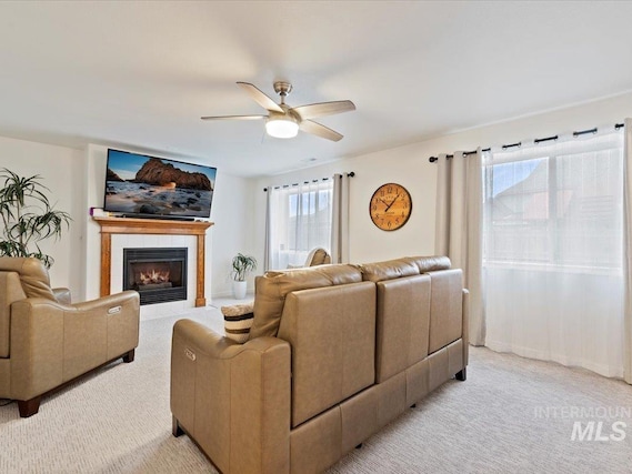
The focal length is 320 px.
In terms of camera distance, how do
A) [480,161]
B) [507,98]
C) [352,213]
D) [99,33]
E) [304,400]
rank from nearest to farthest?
[304,400]
[99,33]
[507,98]
[480,161]
[352,213]

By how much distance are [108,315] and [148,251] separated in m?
2.46

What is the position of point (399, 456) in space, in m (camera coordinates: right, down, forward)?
(0.47, 1.23, 1.78)

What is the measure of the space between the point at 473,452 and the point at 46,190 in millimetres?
5747

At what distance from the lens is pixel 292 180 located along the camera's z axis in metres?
6.12

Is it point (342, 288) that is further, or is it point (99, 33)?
point (99, 33)

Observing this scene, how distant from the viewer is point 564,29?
197 cm

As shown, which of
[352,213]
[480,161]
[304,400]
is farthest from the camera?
[352,213]

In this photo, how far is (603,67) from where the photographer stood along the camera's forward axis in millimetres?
2390

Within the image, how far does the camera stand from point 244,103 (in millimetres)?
3091

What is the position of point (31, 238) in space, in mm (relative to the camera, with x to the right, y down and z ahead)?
(-3904, 16, 4377)

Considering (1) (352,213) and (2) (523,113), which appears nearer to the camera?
(2) (523,113)

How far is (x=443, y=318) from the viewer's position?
8.20 ft

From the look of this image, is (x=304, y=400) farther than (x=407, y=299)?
No

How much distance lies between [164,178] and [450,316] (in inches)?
172

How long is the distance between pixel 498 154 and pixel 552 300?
1.62 metres

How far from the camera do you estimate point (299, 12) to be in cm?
183

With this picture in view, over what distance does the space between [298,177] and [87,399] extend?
4.53 meters

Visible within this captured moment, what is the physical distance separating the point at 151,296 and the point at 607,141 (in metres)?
5.89

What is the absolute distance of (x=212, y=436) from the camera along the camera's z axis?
5.13ft

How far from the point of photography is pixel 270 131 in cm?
256

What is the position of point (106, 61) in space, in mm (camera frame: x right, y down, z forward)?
(-1562, -1306, 2373)

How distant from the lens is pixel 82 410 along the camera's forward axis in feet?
7.35
